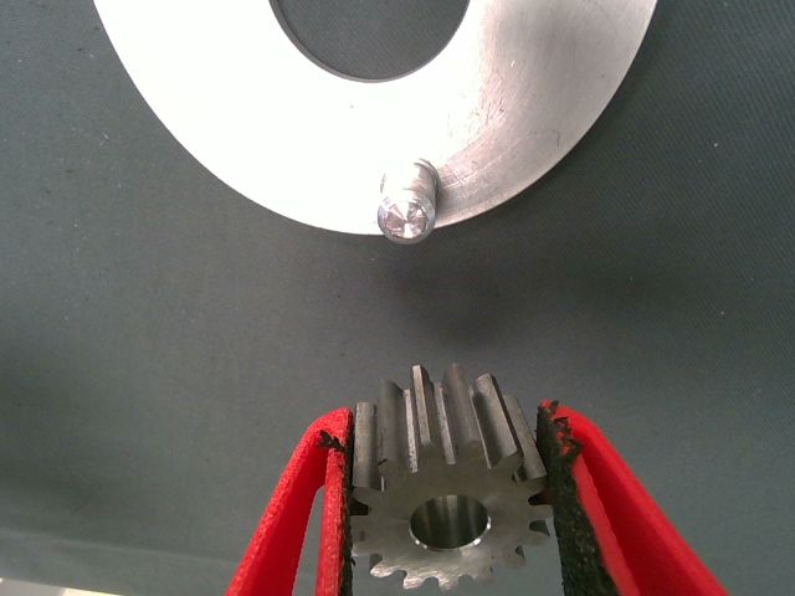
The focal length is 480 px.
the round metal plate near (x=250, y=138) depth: 0.12 metres
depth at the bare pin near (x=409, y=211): 0.11 metres
